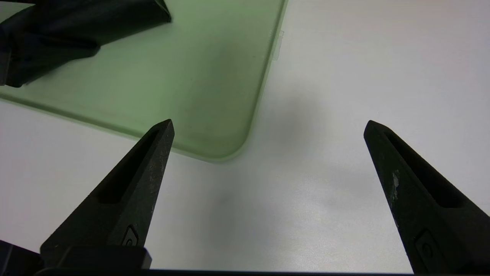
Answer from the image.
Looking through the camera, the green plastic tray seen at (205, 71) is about 25.0 cm away.
